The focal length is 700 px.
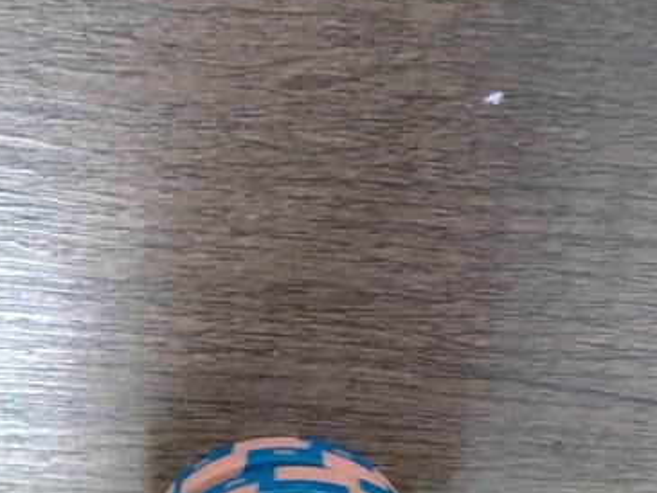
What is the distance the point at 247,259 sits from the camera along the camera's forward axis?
0.296ft

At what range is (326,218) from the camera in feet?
0.294

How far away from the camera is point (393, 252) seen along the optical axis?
0.299 ft

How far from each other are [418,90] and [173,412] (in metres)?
0.053

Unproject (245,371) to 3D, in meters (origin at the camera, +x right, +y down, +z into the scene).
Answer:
(-0.011, 0.017, 0.094)

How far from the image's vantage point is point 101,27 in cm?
8.1

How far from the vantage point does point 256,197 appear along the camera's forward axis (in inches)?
3.47

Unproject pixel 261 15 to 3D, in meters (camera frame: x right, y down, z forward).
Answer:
(-0.008, -0.026, 0.083)

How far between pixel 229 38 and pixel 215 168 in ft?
0.050

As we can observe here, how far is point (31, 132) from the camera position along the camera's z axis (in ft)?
0.275

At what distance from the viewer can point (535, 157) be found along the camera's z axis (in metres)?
0.089

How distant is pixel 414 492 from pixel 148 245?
0.052 meters

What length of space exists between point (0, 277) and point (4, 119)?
0.066ft

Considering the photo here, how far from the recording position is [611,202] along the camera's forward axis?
91 millimetres

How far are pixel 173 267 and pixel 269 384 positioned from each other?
0.068 ft

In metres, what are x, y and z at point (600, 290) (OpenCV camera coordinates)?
(0.036, 0.006, 0.095)

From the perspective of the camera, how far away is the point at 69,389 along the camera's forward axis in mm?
93

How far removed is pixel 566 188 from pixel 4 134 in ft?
0.228
